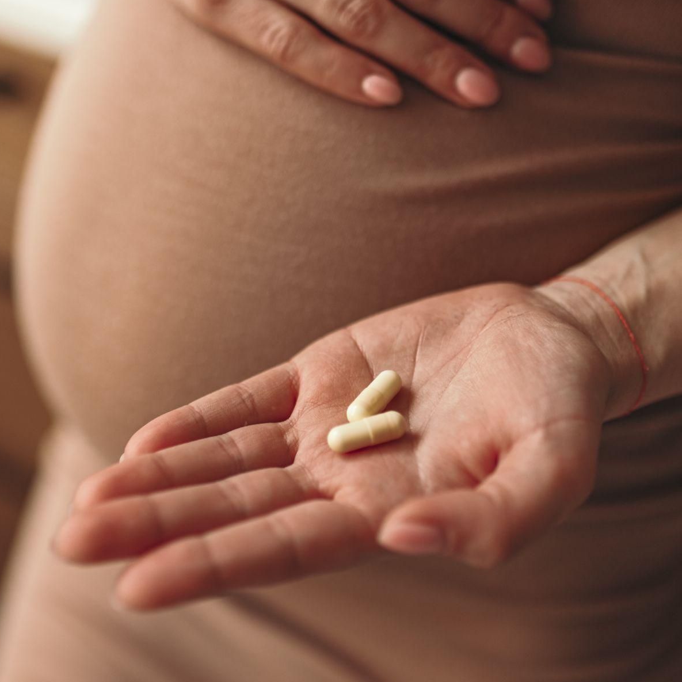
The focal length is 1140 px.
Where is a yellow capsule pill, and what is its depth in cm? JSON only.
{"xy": [367, 431], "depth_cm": 33.8}
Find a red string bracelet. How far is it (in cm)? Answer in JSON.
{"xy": [625, 330], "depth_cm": 36.8}
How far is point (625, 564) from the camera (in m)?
0.429
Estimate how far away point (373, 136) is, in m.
0.395
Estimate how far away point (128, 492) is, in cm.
31.4
